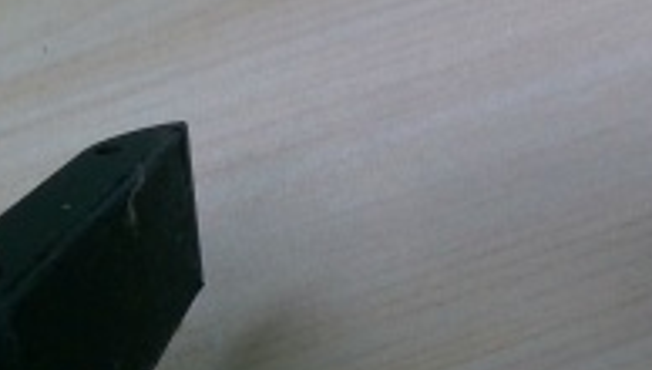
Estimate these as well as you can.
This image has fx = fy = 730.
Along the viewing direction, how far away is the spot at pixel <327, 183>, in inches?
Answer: Close to 5.3 in.
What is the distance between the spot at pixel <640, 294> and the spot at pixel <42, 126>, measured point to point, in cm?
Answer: About 11.4 cm.
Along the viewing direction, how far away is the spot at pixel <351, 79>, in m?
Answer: 0.141 m, roughly.
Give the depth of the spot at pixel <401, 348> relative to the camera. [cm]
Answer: Depth: 12.3 cm.
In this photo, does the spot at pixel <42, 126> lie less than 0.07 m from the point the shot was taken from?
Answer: No.
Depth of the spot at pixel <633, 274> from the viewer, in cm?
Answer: 12.0 cm.
